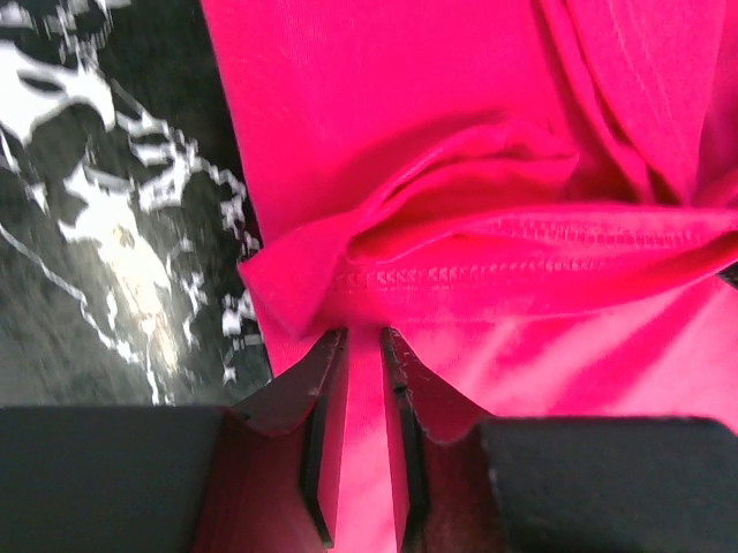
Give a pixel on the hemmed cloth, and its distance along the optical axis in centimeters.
<483, 259>, 14 centimetres
